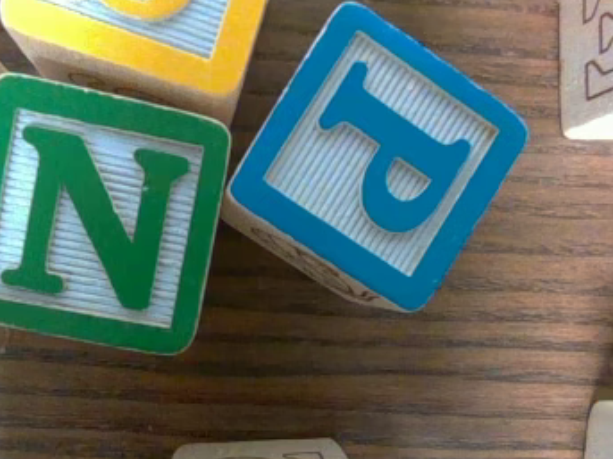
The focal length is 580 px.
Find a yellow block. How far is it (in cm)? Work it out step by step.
Pixel: (142, 36)
Edge pixels: (24, 49), (251, 49)
Apparent size = 251 - 24 = 227 px
Physical size: about 2.8 cm
Depth = focal length * physical size / apparent size = 580 * 2.8 / 227 = 7.2 cm
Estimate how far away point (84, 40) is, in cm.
6.9
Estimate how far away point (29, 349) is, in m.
0.099
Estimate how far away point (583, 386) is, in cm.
11.0
